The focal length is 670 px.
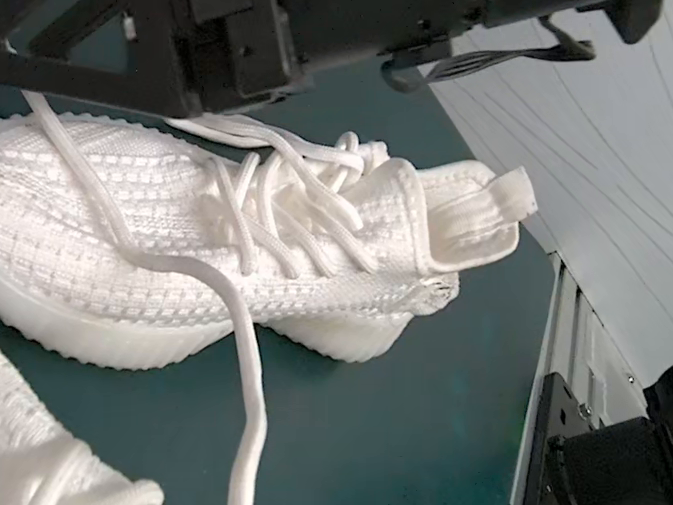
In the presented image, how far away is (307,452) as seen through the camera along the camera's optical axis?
0.301m

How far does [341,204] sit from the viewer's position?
0.852ft

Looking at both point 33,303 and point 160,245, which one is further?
point 160,245

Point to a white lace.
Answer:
[255, 414]

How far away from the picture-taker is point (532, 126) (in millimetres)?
733

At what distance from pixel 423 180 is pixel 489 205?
0.033 m

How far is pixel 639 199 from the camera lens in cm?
73.2

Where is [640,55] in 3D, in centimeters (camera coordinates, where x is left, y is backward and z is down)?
(-27.6, -68.4, -17.4)

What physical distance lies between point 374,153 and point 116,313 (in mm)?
135

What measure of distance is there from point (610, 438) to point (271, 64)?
1.297 feet

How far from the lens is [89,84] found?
17.5 centimetres

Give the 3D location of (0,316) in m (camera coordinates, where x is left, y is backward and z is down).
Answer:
(0.103, -0.191, 0.018)

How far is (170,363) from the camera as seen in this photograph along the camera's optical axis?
257 mm

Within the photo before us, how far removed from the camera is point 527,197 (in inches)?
12.54

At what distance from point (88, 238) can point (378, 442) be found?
0.201 metres

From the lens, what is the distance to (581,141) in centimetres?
72.6

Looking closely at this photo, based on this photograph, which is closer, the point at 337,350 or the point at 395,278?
the point at 395,278

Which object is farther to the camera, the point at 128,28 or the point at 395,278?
the point at 395,278
